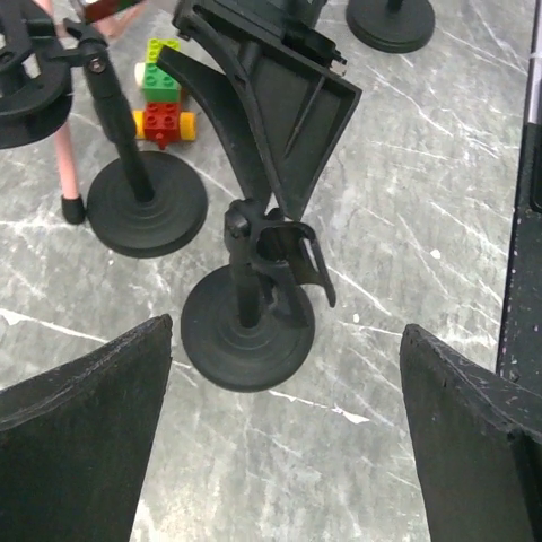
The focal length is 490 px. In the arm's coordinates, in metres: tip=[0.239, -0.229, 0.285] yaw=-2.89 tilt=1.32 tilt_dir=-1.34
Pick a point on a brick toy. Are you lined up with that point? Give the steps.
Brick toy: pixel (162, 123)
Where the gripper would land if lowered straight down: (270, 435)
Offset right in the picture ≈ -0.117 m
Offset up in the picture ≈ 0.281 m
Picture right, in the arm's axes = (cos(yaw), sin(yaw)) = (cos(-2.89), sin(-2.89)) = (-0.969, -0.249)
Picture up, in the arm's axes = (-sin(yaw), cos(yaw)) = (0.249, -0.969)
Move = offset right * picture right + offset up * picture up = -0.117 * (-0.969, -0.249) + 0.281 * (0.249, -0.969) = (0.183, -0.243) m
Goal = tip + move = (0.239, -0.229) + (0.183, -0.243) = (0.422, -0.472) m
Distance to move = sqrt(0.183^2 + (-0.243)^2) = 0.304 m
Lined up (within 0.02 m)? 0.304 >= 0.02, so no
